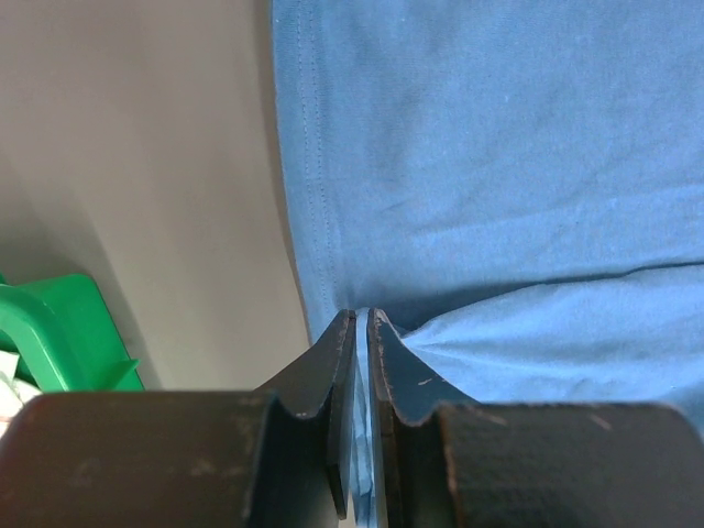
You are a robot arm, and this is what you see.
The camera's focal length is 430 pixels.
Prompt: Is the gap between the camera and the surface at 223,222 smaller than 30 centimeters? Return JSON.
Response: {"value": true}

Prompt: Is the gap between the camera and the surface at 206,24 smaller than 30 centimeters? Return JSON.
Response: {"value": true}

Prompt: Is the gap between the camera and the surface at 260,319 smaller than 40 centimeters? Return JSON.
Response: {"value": true}

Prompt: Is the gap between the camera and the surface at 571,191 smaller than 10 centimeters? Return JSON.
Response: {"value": false}

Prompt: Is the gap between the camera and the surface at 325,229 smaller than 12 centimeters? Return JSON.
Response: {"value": false}

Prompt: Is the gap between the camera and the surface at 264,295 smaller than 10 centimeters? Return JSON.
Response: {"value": false}

